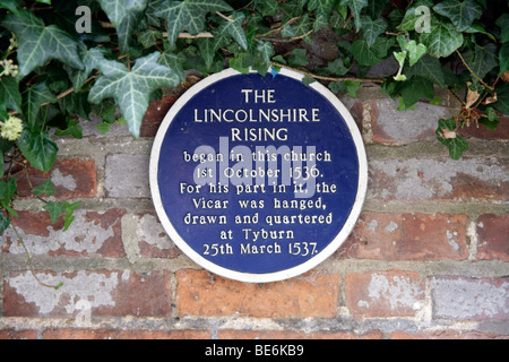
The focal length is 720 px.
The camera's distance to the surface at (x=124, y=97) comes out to 722 mm.
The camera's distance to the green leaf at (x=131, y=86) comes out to 727 mm.
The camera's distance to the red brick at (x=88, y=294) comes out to 990 mm.
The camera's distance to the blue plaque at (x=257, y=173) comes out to 958 mm.
